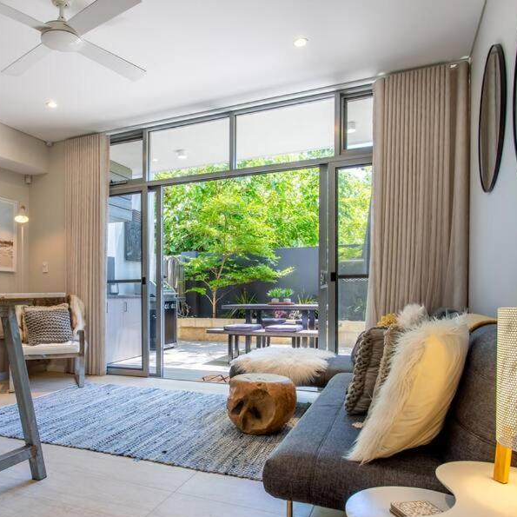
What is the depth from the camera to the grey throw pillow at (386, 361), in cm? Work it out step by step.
Edge pixels: (396, 325), (371, 397)
Physical size across the view: about 31.4 cm
Size in the image = sqrt((396 - 371)^2 + (397 - 325)^2) = 76 px
Focal length: about 450 px
Distance = focal length * physical size / size in the image = 450 * 31.4 / 76 = 185.9 cm
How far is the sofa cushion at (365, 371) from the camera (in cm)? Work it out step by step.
Edge pixels: (373, 327), (352, 416)
Physical size across the view: about 41.2 cm
Size in the image = sqrt((373 - 352)^2 + (416 - 327)^2) = 91 px
Distance = focal length * physical size / size in the image = 450 * 41.2 / 91 = 203.7 cm
